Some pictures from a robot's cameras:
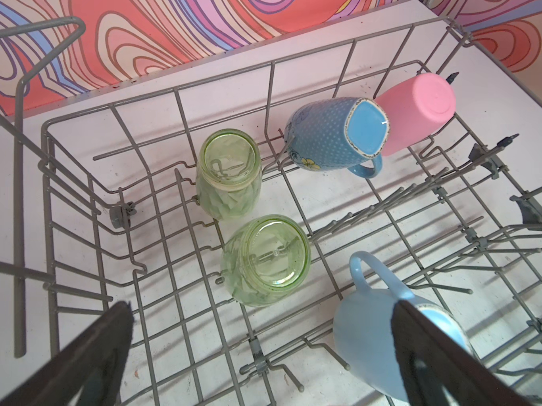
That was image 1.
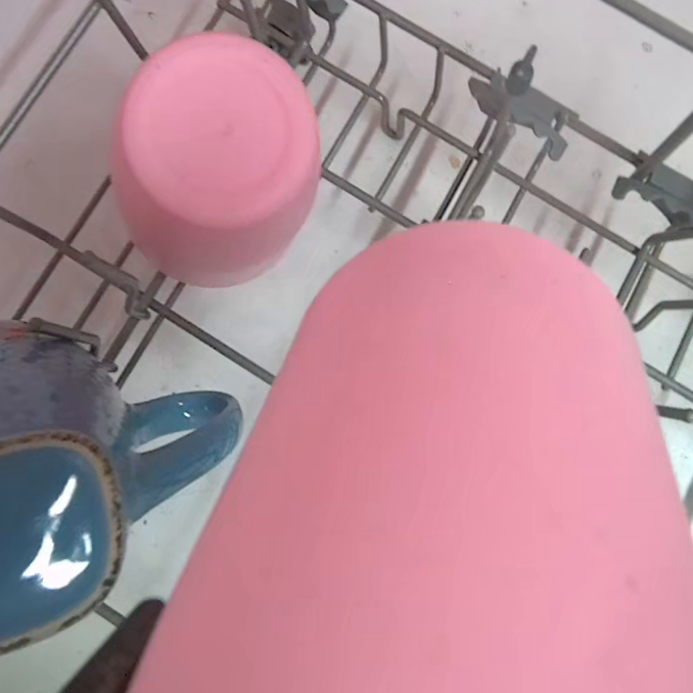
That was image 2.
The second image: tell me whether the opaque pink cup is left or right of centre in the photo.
left
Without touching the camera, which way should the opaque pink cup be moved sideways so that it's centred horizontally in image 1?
left
